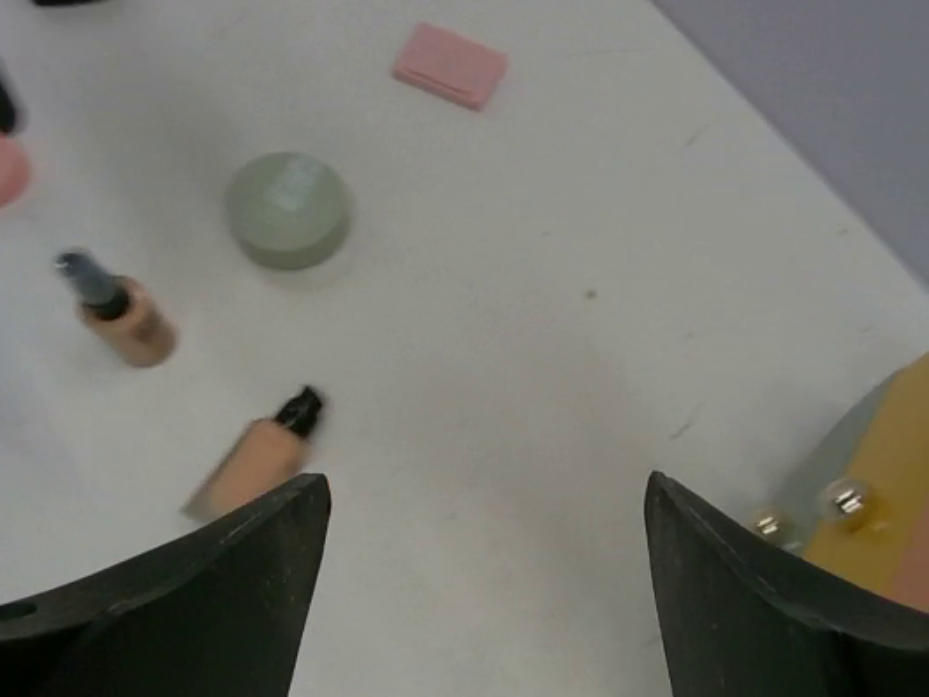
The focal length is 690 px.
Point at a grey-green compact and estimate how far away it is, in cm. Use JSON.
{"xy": [289, 210], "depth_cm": 45.2}
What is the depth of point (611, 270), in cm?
50.3
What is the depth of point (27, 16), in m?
0.474
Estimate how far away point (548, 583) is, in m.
0.428
